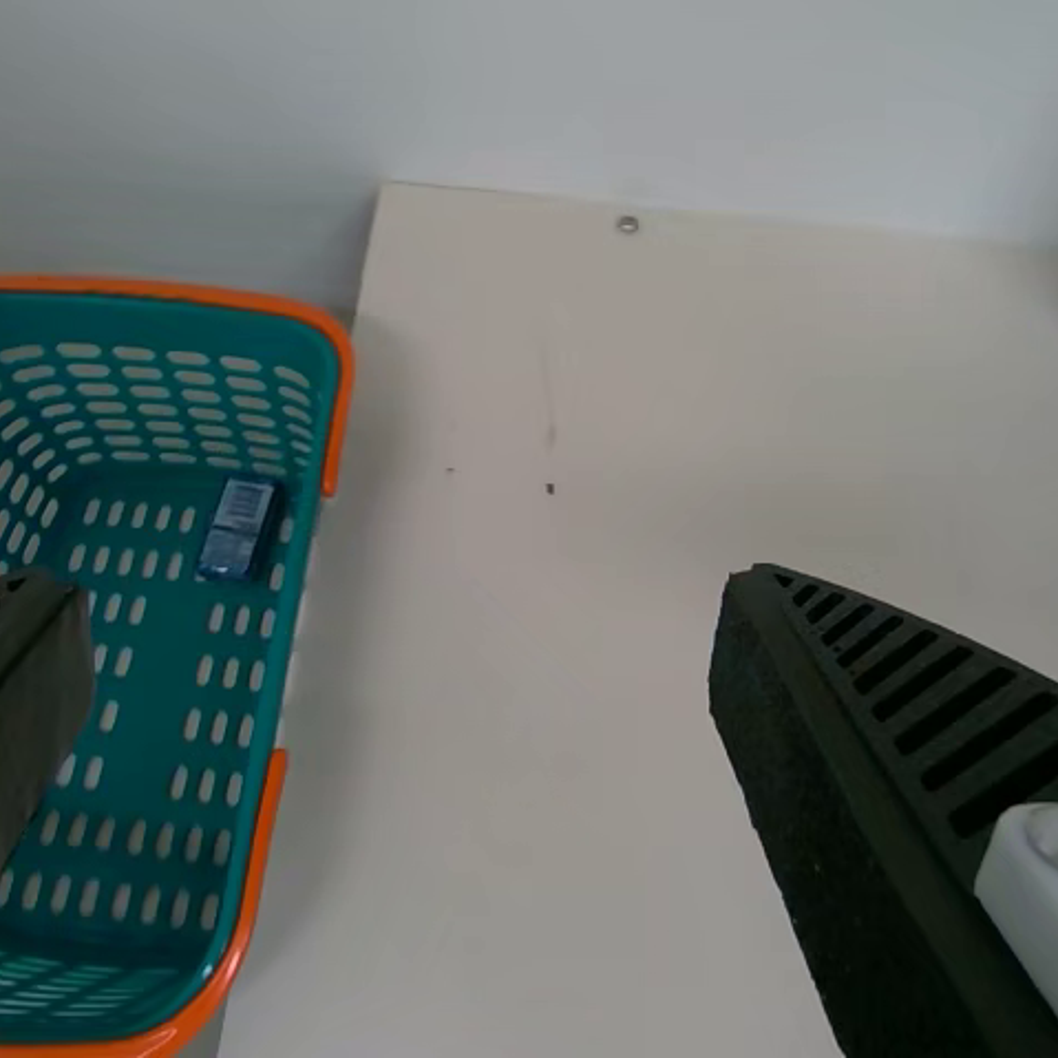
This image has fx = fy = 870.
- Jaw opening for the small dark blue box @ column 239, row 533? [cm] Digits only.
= 4.4
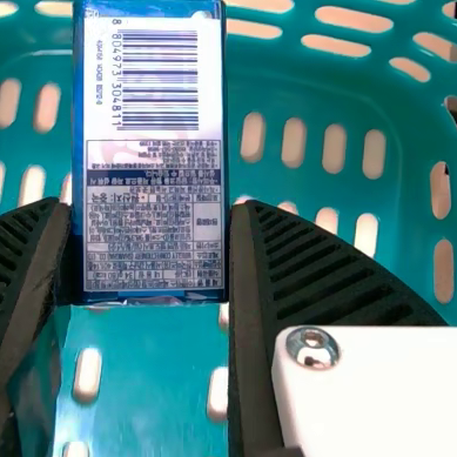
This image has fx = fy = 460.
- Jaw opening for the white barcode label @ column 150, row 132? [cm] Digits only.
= 3.5
